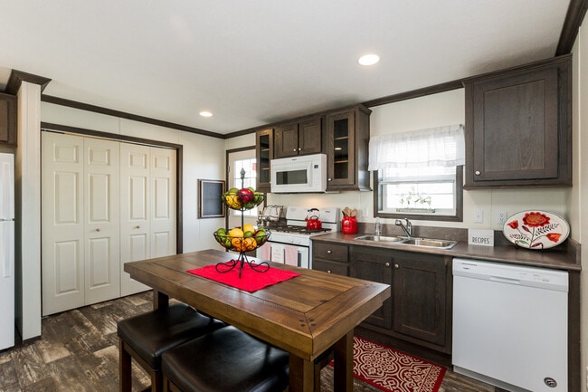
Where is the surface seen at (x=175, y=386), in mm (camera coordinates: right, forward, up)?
(-537, 1306, -858)

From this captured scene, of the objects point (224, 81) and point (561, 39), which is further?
point (224, 81)

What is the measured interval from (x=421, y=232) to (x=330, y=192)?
3.59 feet

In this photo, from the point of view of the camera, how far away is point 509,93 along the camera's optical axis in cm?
222

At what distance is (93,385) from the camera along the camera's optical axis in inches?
80.7

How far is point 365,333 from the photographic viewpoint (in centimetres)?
272

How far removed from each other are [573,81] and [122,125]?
447 centimetres

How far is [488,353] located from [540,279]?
646 mm

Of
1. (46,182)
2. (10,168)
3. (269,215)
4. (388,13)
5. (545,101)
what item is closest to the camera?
(388,13)

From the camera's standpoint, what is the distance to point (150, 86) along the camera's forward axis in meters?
2.83

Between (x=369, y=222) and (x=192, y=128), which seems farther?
(x=192, y=128)

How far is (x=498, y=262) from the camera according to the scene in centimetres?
200

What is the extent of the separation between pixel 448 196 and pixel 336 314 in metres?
2.29

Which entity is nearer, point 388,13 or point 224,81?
point 388,13

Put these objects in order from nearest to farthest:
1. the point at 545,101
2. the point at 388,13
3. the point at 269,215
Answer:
1. the point at 388,13
2. the point at 545,101
3. the point at 269,215

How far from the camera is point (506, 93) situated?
2234 mm

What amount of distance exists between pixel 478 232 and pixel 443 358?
1081 millimetres

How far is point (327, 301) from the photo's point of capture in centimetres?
118

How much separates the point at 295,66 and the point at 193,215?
2.99m

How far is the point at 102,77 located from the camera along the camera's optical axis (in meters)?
2.62

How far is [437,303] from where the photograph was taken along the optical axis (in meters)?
2.27

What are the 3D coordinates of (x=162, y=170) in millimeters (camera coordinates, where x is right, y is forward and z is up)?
(-1905, 4184, 367)

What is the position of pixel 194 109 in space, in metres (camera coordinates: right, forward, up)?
(-1.23, 3.60, 1.07)
